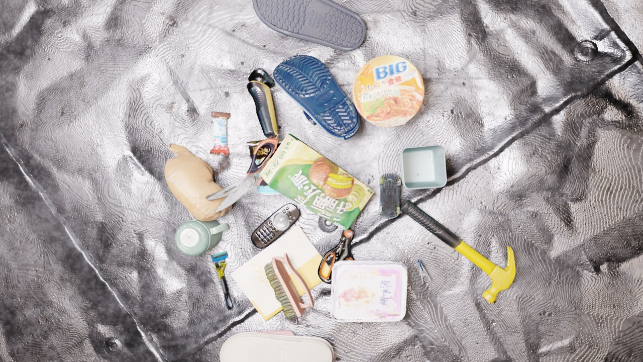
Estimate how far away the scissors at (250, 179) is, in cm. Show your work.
Opposite edges: (278, 144), (214, 211)
Physical span across the view ≈ 20.0 cm
Apparent span = √((278 − 214)² + (211 − 144)²) = 93 px
Focal length ≈ 460 px
Depth = focal length × physical span ÷ apparent span = 460 × 20.0 ÷ 93 = 98.9 cm
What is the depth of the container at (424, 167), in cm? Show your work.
Opposite edges: (401, 167), (446, 167)
Physical span across the view ≈ 9.9 cm
Apparent span = 446 − 401 = 45 px
Depth = focal length × physical span ÷ apparent span = 460 × 9.9 ÷ 45 = 101.2 cm
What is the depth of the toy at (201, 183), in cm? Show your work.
Opposite edges: (171, 143), (212, 220)
Physical span across the view ≈ 19.9 cm
Apparent span = √((212 − 171)² + (220 − 143)²) = 87 px
Depth = focal length × physical span ÷ apparent span = 460 × 19.9 ÷ 87 = 105.2 cm
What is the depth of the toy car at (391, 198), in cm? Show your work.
Opposite edges: (390, 173), (390, 218)
Physical span across the view ≈ 10.4 cm
Apparent span = 218 − 173 = 45 px
Depth = focal length × physical span ÷ apparent span = 460 × 10.4 ÷ 45 = 106.3 cm
